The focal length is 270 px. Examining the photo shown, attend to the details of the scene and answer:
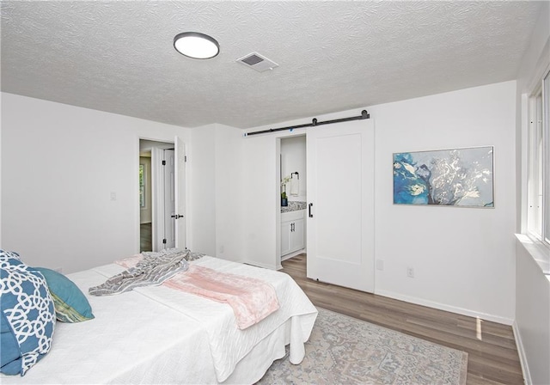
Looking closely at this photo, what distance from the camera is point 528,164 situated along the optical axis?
227 cm

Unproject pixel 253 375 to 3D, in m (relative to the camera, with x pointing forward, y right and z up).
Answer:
(1.84, -0.15, -1.25)

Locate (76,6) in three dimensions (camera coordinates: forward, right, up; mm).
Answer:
(1529, -1125, 1056)

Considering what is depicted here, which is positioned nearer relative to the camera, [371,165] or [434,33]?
[434,33]

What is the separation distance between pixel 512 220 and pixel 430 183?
81 centimetres

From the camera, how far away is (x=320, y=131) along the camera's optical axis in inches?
153

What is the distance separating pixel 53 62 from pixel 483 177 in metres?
4.11

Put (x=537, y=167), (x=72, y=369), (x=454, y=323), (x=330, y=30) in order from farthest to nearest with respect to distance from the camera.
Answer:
(x=454, y=323)
(x=537, y=167)
(x=330, y=30)
(x=72, y=369)

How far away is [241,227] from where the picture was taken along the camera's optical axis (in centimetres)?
487

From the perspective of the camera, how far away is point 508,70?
243cm

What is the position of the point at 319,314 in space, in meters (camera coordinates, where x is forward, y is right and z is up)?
(2.92, 0.48, -1.33)

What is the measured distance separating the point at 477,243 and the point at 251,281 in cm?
244

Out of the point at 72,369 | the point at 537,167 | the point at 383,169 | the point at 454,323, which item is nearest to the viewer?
the point at 72,369

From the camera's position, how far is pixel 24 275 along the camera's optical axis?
1.24 m

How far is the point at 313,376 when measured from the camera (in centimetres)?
198

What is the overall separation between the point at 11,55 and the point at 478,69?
3.85 meters

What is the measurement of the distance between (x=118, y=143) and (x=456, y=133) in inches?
169

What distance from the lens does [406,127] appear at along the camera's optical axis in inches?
128

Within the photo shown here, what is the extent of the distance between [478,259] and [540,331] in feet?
4.42

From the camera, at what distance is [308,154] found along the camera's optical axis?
13.1 ft

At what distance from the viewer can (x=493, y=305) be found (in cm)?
277

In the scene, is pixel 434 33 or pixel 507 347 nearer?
pixel 434 33

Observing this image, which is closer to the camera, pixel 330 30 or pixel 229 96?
pixel 330 30
